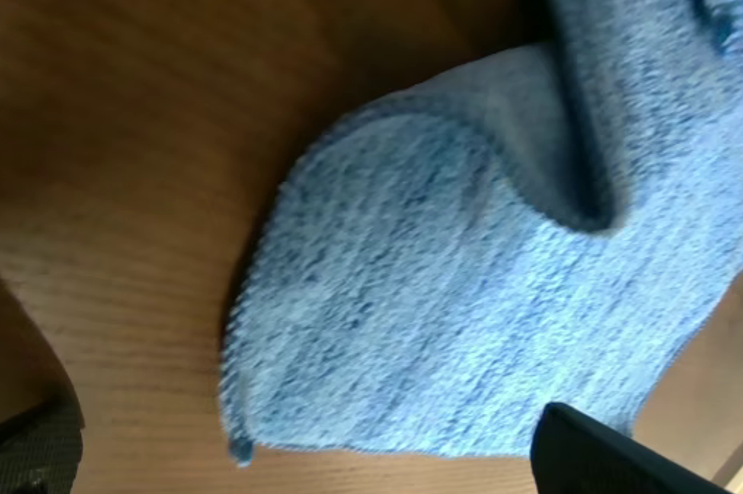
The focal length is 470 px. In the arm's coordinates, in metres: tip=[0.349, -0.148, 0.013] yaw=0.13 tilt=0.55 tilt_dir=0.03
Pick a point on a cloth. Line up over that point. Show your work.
Cloth: at (512, 236)
Where the gripper would land: (250, 362)
Offset right in the image ≈ 0.084 m
Offset up in the image ≈ 0.014 m
Image right, in the arm's axes = (cos(yaw), sin(yaw)) = (cos(0.13), sin(0.13)) = (0.992, 0.130)
Image up, in the arm's axes = (-sin(yaw), cos(yaw)) = (-0.130, 0.992)
Move = offset right × image right + offset up × image up = 0.084 × (0.992, 0.130) + 0.014 × (-0.130, 0.992) = (0.082, 0.025) m
Target = tip + move = (0.349, -0.148) + (0.082, 0.025) = (0.431, -0.123) m
Distance to move = √(0.082² + 0.025²) = 0.086 m
Lined up before moving (within 0.02 m)? 0.086 ≥ 0.02, so no
